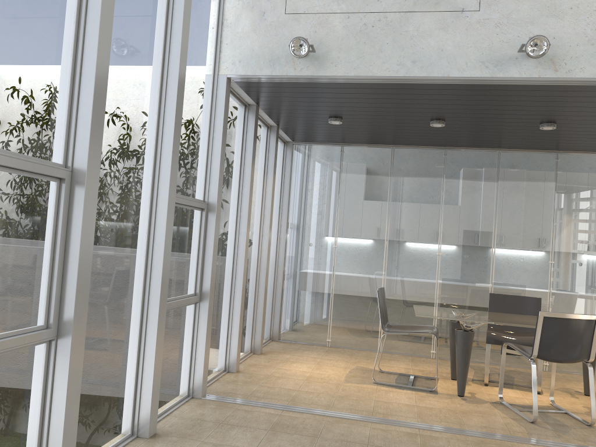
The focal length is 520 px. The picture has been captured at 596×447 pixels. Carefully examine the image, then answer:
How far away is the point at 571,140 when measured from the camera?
576 cm

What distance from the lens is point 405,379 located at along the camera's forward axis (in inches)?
211

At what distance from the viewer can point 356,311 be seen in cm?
676

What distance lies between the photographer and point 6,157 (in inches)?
82.7

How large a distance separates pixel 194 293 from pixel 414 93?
8.30 ft

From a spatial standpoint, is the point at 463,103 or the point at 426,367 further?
the point at 426,367

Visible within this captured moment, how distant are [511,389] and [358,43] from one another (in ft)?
12.3

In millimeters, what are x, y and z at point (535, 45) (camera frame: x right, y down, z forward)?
(1706, -1276, 3704)

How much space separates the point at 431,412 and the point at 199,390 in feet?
6.36

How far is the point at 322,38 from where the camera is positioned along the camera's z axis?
420 cm

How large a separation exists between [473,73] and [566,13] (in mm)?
786

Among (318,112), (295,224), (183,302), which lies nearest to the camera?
(183,302)

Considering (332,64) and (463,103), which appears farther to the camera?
(463,103)

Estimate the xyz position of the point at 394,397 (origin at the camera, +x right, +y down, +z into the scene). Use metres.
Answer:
(0.88, 1.58, 4.69)

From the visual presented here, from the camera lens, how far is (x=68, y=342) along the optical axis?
2.48 metres

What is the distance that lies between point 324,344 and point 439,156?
9.41ft

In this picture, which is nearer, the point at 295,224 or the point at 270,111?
the point at 270,111

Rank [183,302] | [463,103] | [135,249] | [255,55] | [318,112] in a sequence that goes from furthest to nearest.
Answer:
[318,112]
[463,103]
[255,55]
[183,302]
[135,249]

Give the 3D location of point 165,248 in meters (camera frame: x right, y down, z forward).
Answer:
(-0.87, 0.16, 3.41)

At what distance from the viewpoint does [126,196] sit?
3.10 meters

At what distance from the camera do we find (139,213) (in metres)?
3.27

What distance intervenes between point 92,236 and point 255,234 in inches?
133

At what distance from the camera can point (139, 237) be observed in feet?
10.8
